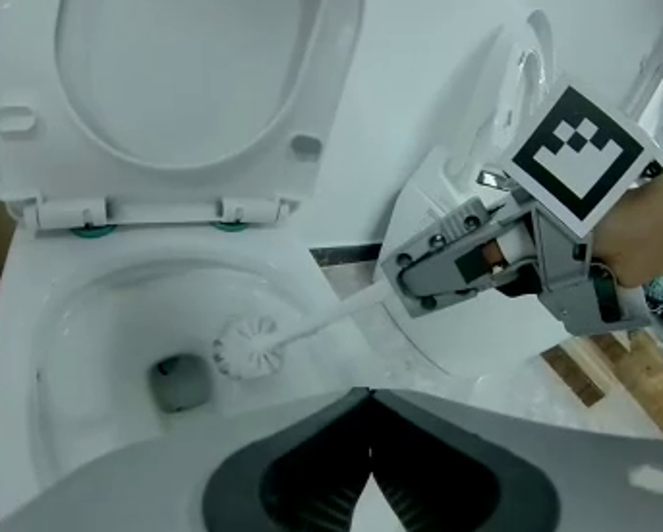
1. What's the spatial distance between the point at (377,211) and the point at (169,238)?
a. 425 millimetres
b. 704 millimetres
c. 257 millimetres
b. 704 millimetres
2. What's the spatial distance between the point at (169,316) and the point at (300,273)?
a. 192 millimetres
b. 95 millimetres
a. 192 millimetres
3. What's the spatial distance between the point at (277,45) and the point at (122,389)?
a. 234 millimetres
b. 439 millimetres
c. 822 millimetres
b. 439 millimetres
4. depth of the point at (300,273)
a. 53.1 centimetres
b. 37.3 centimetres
b. 37.3 centimetres
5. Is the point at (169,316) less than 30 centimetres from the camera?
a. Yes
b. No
b. No
